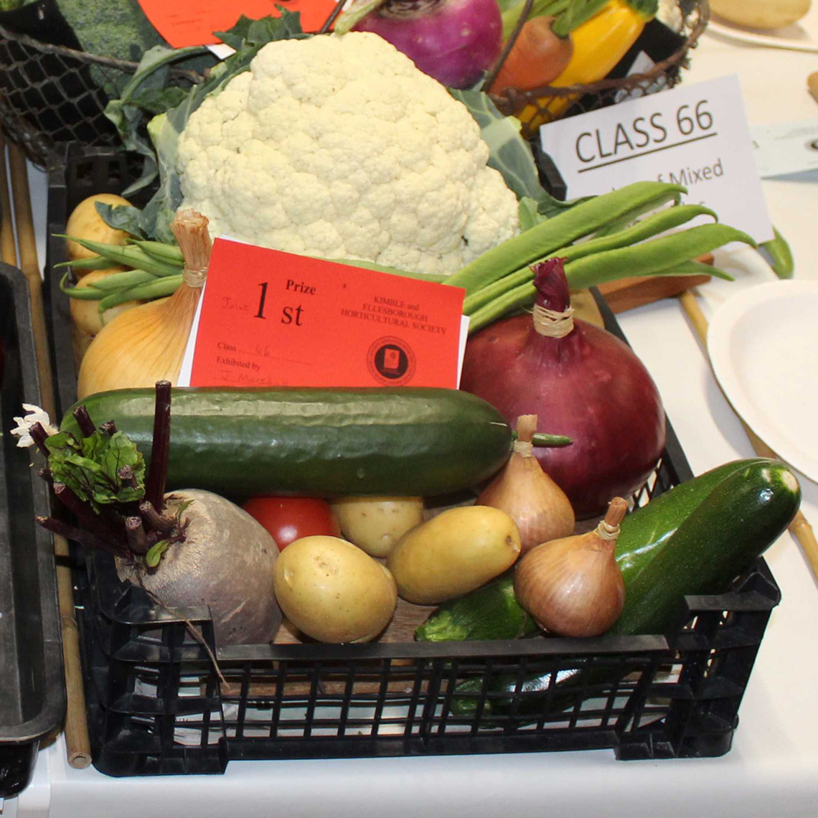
the black plastic crate near (387, 679) width (real) (cm): 31.2
the green cucumber near (316, 439) grip opening (cm): 4.9
the black plastic crate near (387, 679) ↔ the green bean pod near (595, 246) distance (cm): 29.1
Euclidean distance the yellow onion near (151, 325) to the red prize card near (321, 325) (cm): 9.0
physical length of the red prize card near (321, 325) (cm): 13.5
